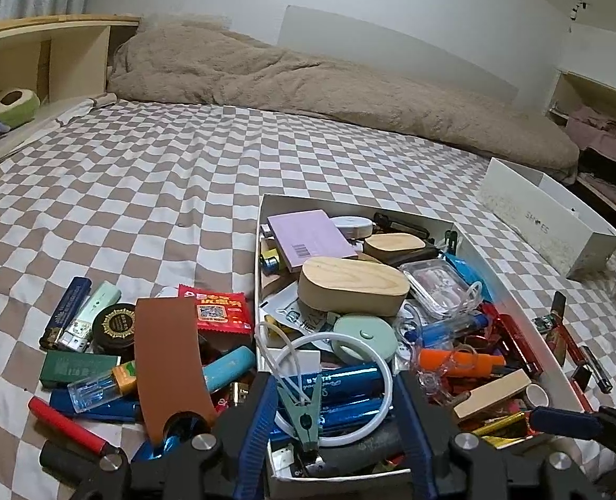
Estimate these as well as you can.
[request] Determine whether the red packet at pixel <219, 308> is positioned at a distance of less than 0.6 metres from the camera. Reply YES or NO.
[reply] YES
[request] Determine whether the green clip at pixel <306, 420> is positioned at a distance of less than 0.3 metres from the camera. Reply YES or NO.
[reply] YES
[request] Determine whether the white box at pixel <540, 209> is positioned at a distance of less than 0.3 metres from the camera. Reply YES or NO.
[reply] NO
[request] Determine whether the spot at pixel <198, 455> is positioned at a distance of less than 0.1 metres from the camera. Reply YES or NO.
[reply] YES
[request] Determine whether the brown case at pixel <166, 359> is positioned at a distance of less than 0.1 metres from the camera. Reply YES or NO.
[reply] NO
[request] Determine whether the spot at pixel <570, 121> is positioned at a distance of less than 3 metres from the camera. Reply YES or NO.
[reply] YES
